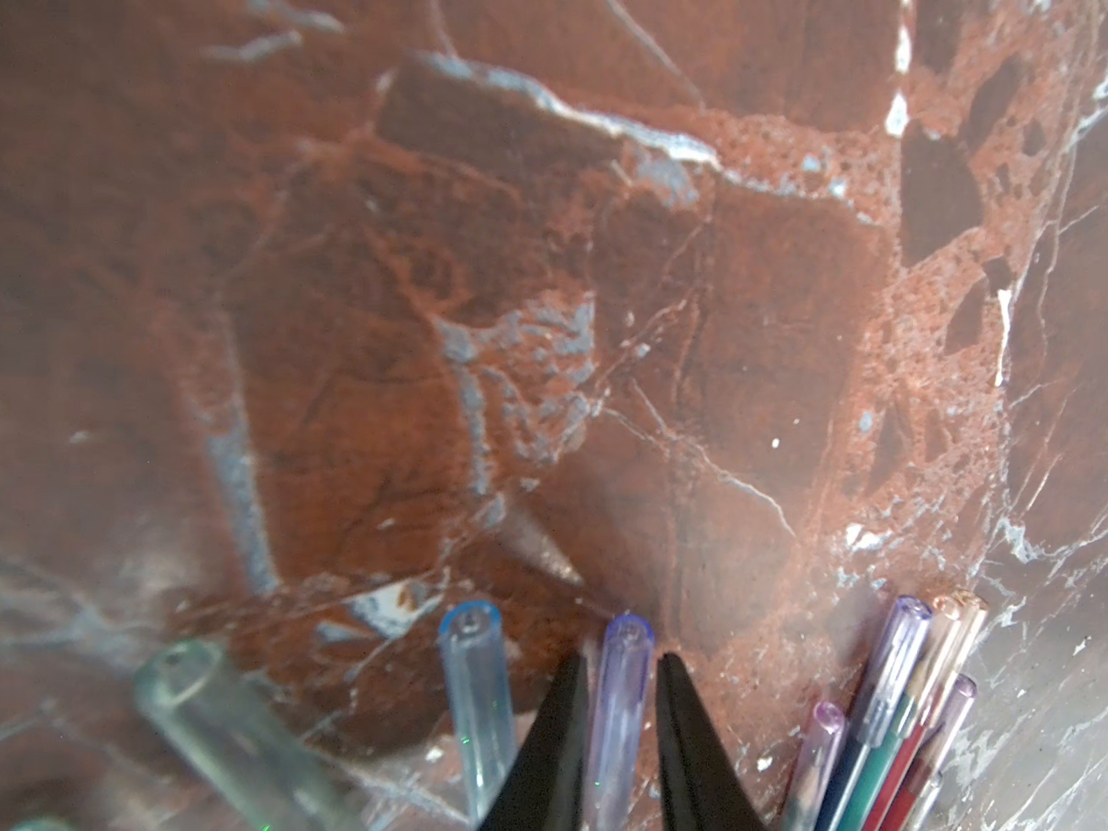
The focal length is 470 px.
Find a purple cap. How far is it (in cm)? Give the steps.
Position in the image: (893, 659)
Edges: (858, 740), (918, 598)
Apparent size = √((918 - 858)² + (740 - 598)²) = 154 px
Real size ≈ 4.8 cm
Depth = focal length · real size / apparent size = 470 · 4.8 / 154 = 14.6 cm
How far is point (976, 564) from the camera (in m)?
0.159
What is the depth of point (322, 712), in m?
0.075
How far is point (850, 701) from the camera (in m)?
0.151
